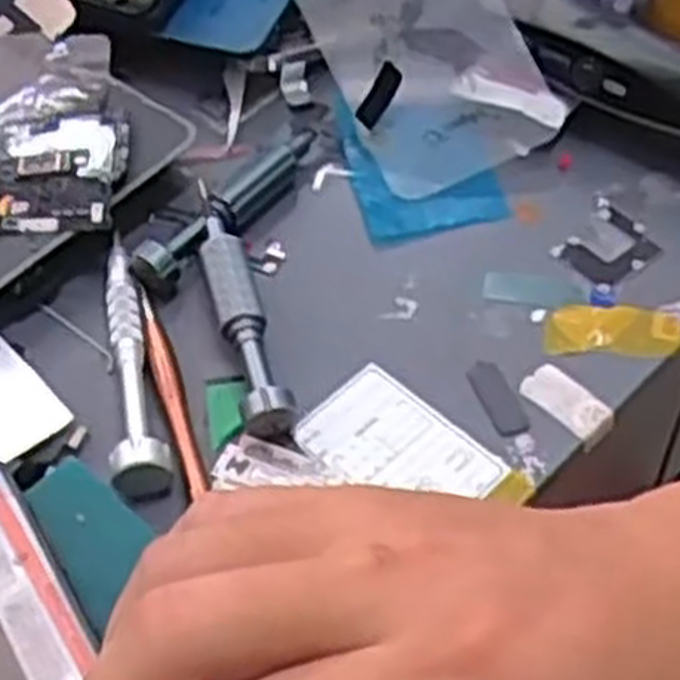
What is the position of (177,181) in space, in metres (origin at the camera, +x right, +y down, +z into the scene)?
(-0.061, -0.059, 0.440)

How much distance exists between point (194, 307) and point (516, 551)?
0.18m

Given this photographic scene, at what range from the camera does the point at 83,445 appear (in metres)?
0.37

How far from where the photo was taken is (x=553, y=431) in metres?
0.37

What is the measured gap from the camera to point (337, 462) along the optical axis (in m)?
0.36

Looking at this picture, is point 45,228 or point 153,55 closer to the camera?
point 45,228

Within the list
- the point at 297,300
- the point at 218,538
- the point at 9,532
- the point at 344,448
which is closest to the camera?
the point at 218,538

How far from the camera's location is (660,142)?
0.43m

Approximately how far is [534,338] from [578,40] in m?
0.12

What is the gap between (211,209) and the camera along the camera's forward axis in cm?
41.4

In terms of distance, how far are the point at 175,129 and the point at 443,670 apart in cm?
26.0

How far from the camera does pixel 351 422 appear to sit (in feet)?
1.22

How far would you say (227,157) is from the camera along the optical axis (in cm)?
45.1

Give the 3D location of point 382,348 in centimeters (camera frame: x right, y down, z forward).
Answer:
(1.4, 0.3, 39.2)

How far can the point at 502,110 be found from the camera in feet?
1.44

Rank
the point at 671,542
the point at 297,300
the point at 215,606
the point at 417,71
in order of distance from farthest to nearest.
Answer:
1. the point at 417,71
2. the point at 297,300
3. the point at 671,542
4. the point at 215,606

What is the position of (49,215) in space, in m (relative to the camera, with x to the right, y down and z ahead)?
(-0.101, -0.043, 0.408)

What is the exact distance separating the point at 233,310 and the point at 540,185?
0.13 metres

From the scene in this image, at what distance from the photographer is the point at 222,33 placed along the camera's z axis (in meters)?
0.47

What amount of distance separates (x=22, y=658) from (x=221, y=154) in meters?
0.22

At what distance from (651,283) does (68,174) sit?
205mm

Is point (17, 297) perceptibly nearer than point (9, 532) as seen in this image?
No
